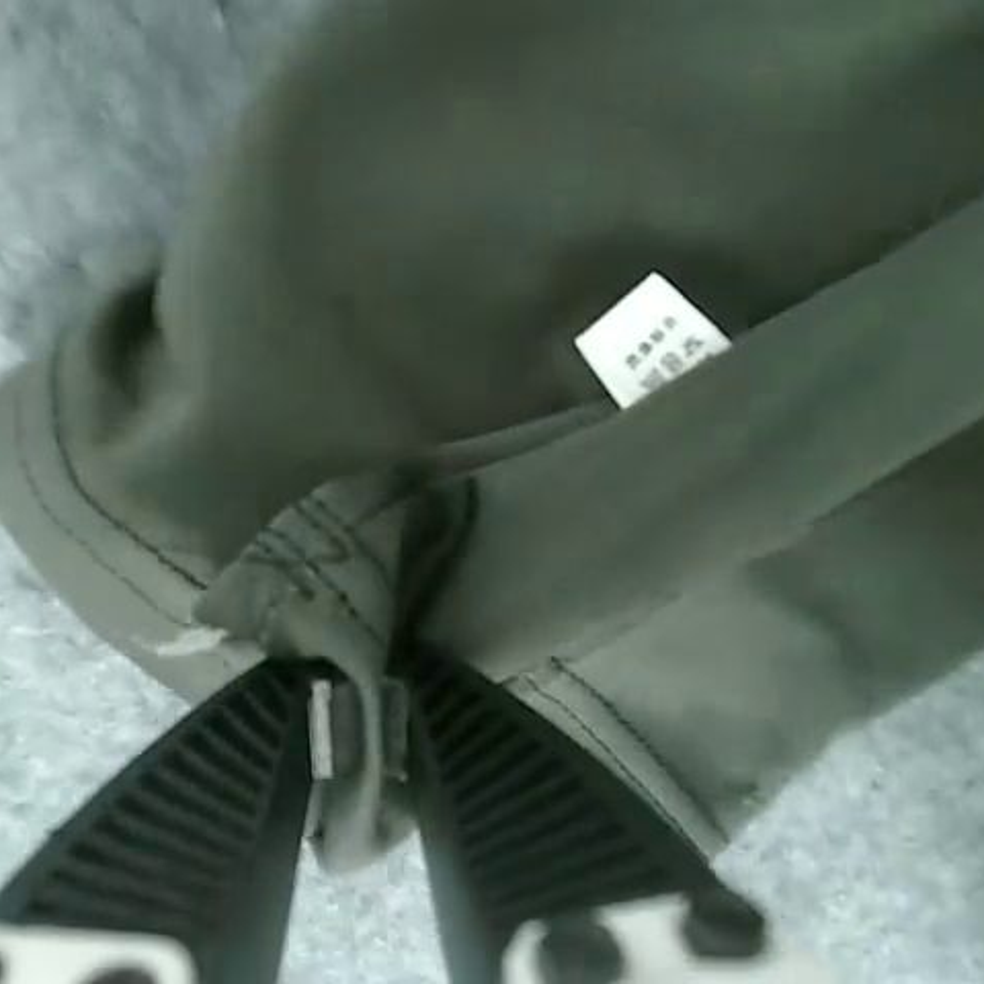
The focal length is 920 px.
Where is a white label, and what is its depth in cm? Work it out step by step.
Position in the image: (652, 341)
Opposite edges: (603, 384), (694, 304)
Apparent size = sqrt((694 - 603)**2 + (384 - 304)**2) = 121 px
True size ~ 1.8 cm
Depth = focal length * true size / apparent size = 920 * 1.8 / 121 = 13.7 cm
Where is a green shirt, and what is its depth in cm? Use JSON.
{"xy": [585, 244], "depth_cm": 14.3}
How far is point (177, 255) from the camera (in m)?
0.142
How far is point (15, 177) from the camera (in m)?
0.144
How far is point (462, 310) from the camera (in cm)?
14.6
